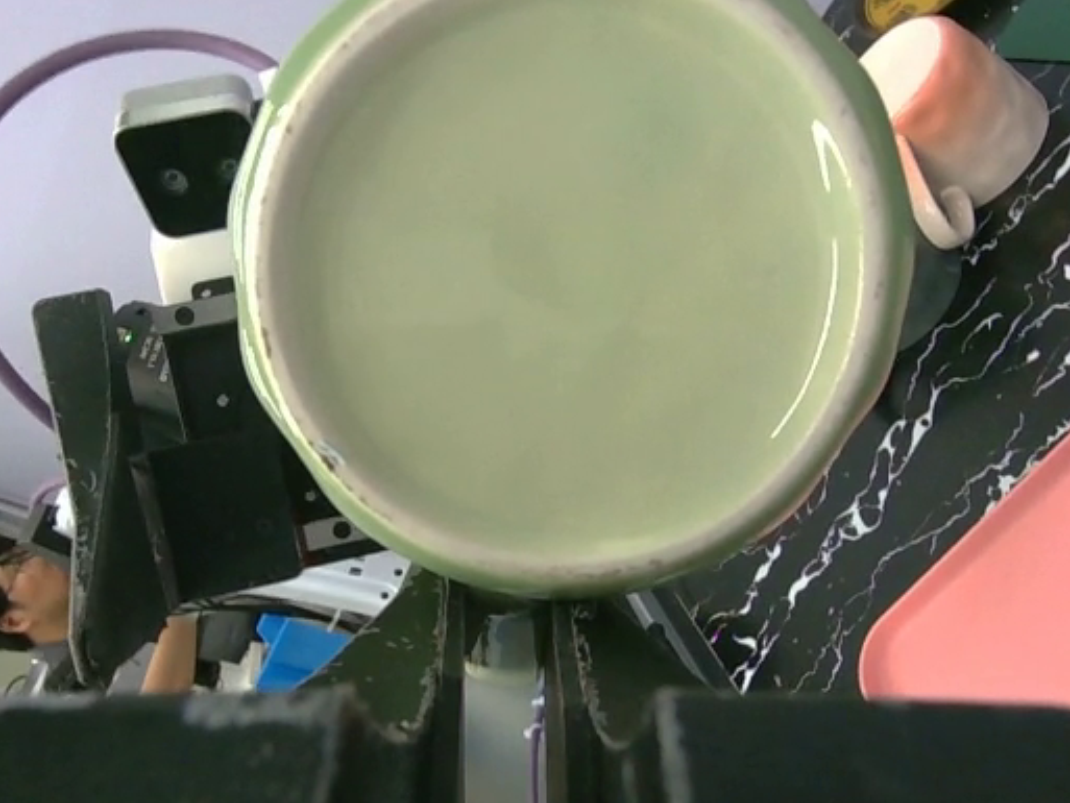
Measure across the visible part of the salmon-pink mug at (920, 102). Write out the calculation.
Actual size ≈ 11.7 cm
Opposite edges: (868, 51), (1007, 189)
Apparent size = √((1007 − 868)² + (189 − 51)²) = 196 px
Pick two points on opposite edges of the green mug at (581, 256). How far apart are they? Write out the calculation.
Actual size ≈ 7.4 cm
Opposite edges: (238, 290), (909, 225)
Apparent size = √((909 − 238)² + (290 − 225)²) = 674 px
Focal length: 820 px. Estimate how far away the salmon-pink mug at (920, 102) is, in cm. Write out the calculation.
Distance = focal length × actual size / apparent size = 820 × 11.7 / 196 = 48.9 cm
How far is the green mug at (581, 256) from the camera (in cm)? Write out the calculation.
Distance = focal length × actual size / apparent size = 820 × 7.4 / 674 = 9.0 cm
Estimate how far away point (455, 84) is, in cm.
8.5
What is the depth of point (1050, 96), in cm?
47.7
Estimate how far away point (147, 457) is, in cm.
24.5
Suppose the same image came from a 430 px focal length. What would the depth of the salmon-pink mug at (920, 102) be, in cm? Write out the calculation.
Distance = focal length × actual size / apparent size = 430 × 11.7 / 196 = 25.7 cm
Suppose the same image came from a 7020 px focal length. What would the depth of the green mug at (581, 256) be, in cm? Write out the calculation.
Distance = focal length × actual size / apparent size = 7020 × 7.4 / 674 = 77.1 cm
